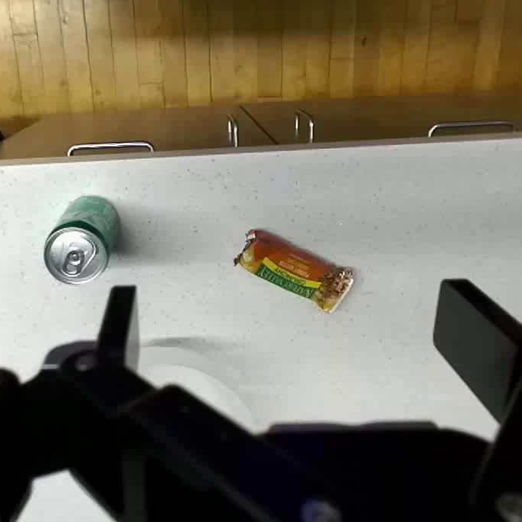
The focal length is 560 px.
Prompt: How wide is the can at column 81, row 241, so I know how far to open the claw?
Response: about 53 millimetres

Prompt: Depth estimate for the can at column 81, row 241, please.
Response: about 479 millimetres

